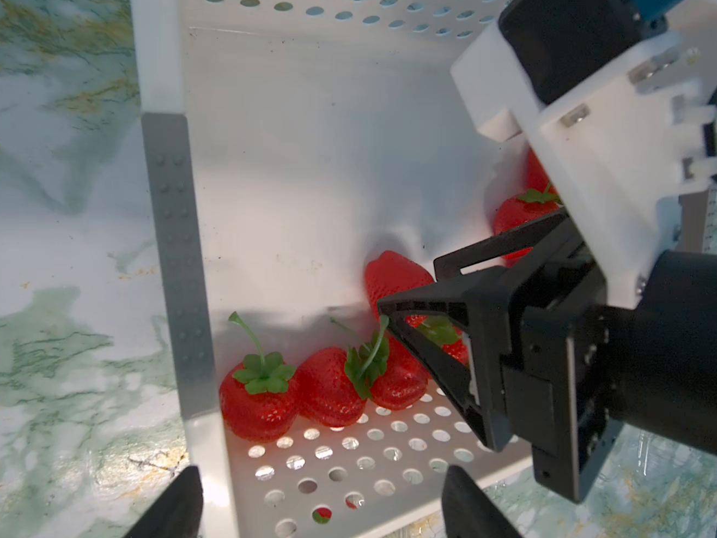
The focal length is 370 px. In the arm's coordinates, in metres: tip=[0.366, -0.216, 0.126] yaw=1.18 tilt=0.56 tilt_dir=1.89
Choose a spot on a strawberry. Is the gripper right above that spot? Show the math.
Strawberry: at (256, 390)
Going straight down, the gripper lands at: (233, 370)
Error right in the image ≈ 0.008 m
Error up in the image ≈ -0.007 m
Image right, in the arm's axes = (cos(yaw), sin(yaw)) = (cos(1.18), sin(1.18)) = (0.381, 0.925)
Image up, in the arm's axes = (-sin(yaw), cos(yaw)) = (-0.925, 0.381)
Move = error right × image right + error up × image up = 0.008 × (0.381, 0.925) + (-0.007) × (-0.925, 0.381) = (0.010, 0.005) m
Target = tip + move = (0.366, -0.216) + (0.010, 0.005) = (0.376, -0.211) m
Length of the move = √(0.010² + 0.005²) = 0.011 m
Lined up (within 0.02 m)? 0.011 < 0.02, so yes
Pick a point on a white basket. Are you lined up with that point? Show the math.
White basket: at (343, 161)
Going straight down, the gripper lands at: (233, 370)
Error right in the image ≈ 0.067 m
Error up in the image ≈ 0.099 m
Image right, in the arm's axes = (cos(yaw), sin(yaw)) = (cos(1.18), sin(1.18)) = (0.381, 0.925)
Image up, in the arm's axes = (-sin(yaw), cos(yaw)) = (-0.925, 0.381)
Move = error right × image right + error up × image up = 0.067 × (0.381, 0.925) + 0.099 × (-0.925, 0.381) = (-0.066, 0.100) m
Target = tip + move = (0.366, -0.216) + (-0.066, 0.100) = (0.300, -0.116) m
Length of the move = √((-0.066)² + 0.100²) = 0.120 m
Lined up (within 0.02 m)? 0.120 ≥ 0.02, so no
